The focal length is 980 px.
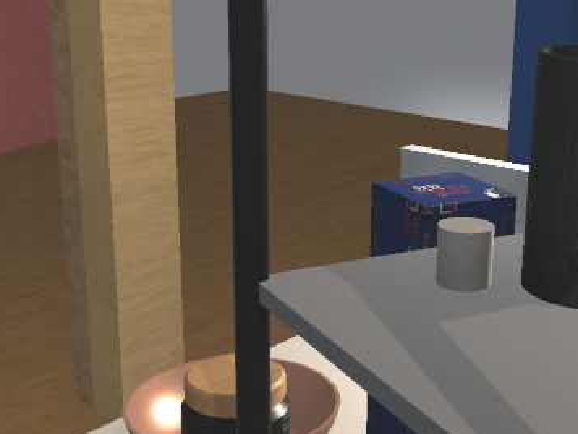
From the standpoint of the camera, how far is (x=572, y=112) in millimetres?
417

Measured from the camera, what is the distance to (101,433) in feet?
2.537

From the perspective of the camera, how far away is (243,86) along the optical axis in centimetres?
44.8

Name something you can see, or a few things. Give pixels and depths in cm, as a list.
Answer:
- cap (465, 253): 45.5 cm

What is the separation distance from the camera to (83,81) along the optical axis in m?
2.052
